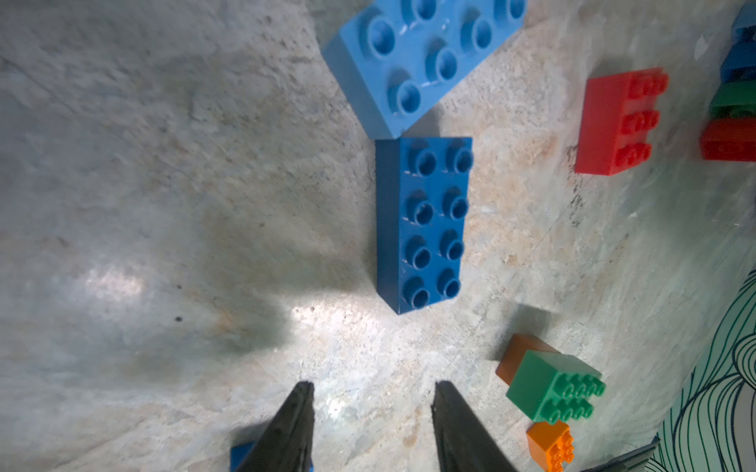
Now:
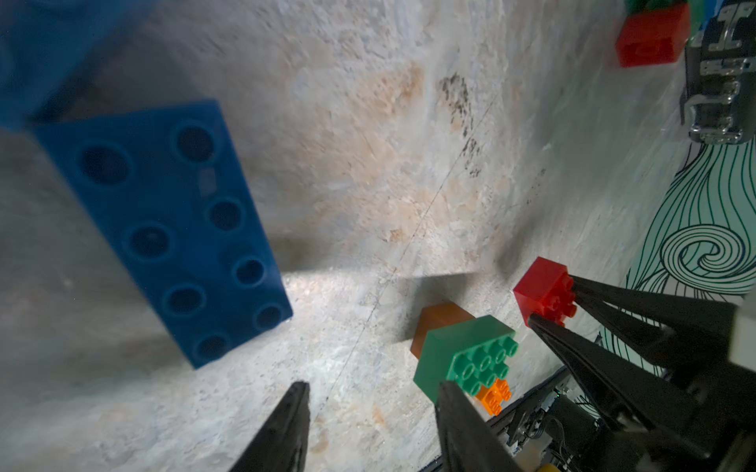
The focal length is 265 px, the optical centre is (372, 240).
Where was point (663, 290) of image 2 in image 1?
[737, 398]
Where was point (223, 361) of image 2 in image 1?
[384, 325]
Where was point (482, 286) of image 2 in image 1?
[561, 330]
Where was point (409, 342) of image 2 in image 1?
[496, 364]
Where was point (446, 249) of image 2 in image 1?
[542, 284]
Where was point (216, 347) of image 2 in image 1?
[422, 301]
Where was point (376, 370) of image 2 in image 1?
[467, 381]
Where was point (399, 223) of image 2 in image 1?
[516, 250]
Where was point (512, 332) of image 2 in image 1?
[598, 373]
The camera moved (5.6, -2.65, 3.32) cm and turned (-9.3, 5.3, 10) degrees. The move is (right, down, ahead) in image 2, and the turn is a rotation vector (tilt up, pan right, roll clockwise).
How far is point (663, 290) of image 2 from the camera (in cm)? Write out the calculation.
In image 1: (737, 398)
Lens distortion: small, but non-square pixels can throw off triangulation
Depth by eye ≈ 55.3 cm
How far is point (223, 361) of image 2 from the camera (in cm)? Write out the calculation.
In image 1: (384, 325)
Lens distortion: small, but non-square pixels can throw off triangulation
Depth by eye ≈ 10.2 cm
